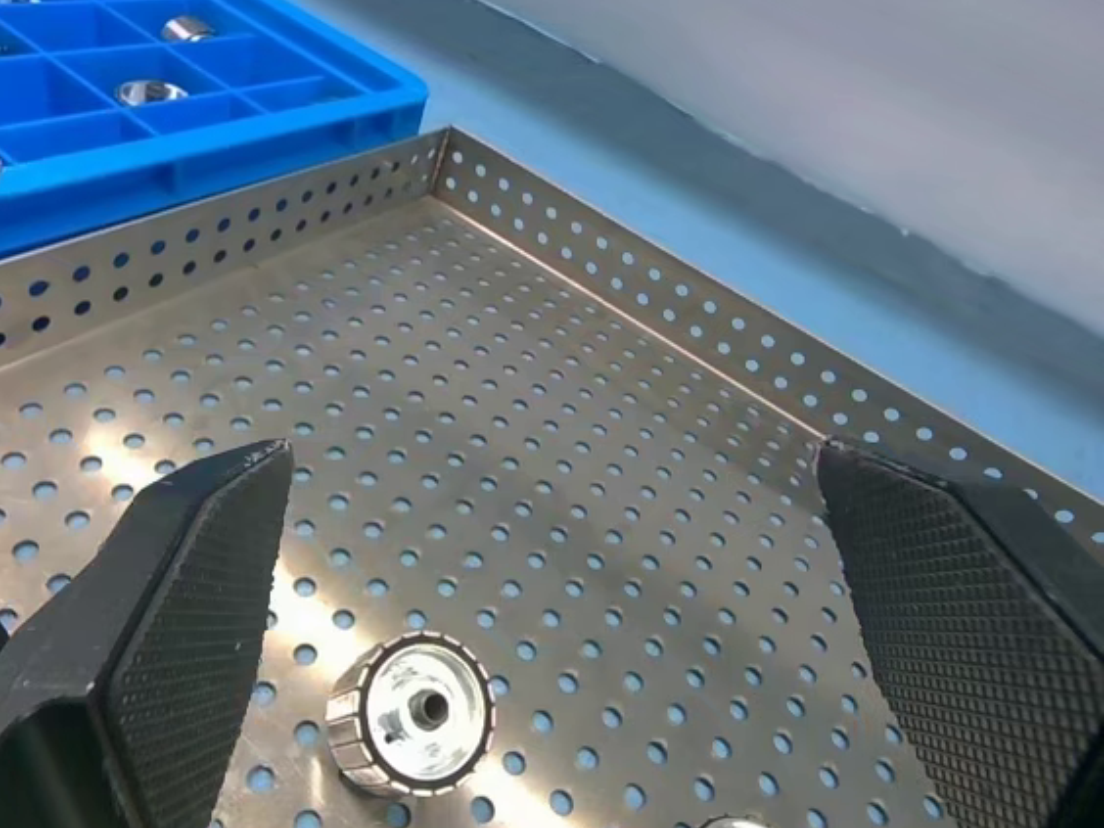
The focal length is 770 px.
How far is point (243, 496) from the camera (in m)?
0.083
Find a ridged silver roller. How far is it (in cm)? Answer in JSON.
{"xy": [410, 711], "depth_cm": 18.9}
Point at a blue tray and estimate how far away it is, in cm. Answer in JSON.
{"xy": [145, 159], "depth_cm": 28.4}
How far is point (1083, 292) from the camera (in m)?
0.532
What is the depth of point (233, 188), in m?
0.328
